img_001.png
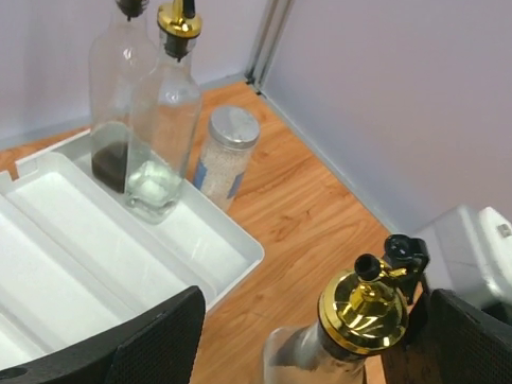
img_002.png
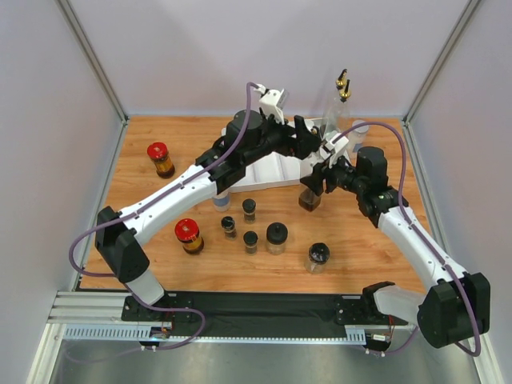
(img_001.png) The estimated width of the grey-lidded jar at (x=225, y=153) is 5 cm.
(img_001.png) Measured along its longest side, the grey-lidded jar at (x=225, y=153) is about 12 cm.
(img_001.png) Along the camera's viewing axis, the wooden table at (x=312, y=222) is 64 cm out.
